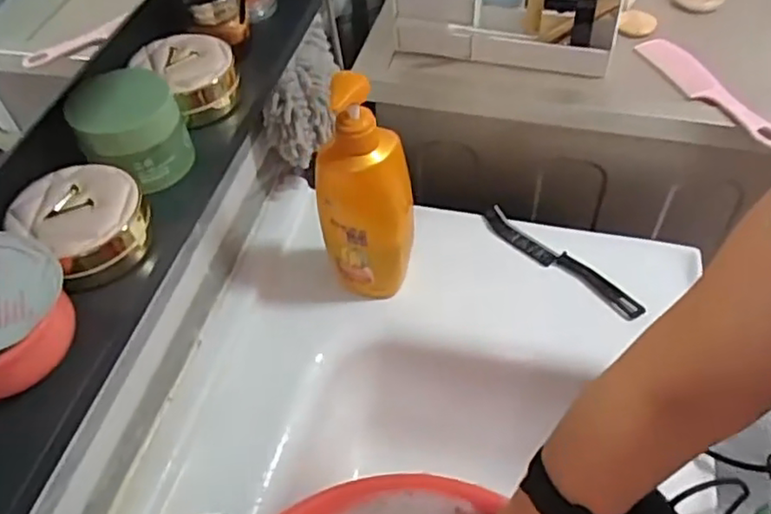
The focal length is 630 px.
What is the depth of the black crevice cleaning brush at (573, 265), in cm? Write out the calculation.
Opposite edges: (483, 214), (640, 316)
Real span across the view ~ 21.1 cm
Span in pixels = sqrt((640 - 483)**2 + (316 - 214)**2) = 187 px
Depth = focal length * real span / span in pixels = 630 * 21.1 / 187 = 71.1 cm
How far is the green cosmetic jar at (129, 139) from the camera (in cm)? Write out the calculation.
Opposite edges: (102, 74), (162, 191)
Real span across the view ~ 8.2 cm
Span in pixels = sqrt((162 - 102)**2 + (191 - 74)**2) = 131 px
Depth = focal length * real span / span in pixels = 630 * 8.2 / 131 = 39.4 cm
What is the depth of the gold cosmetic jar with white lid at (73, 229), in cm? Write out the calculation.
Opposite edges: (4, 226), (150, 226)
Real span across the view ~ 8.5 cm
Span in pixels = 150 - 4 = 146 px
Depth = focal length * real span / span in pixels = 630 * 8.5 / 146 = 36.7 cm
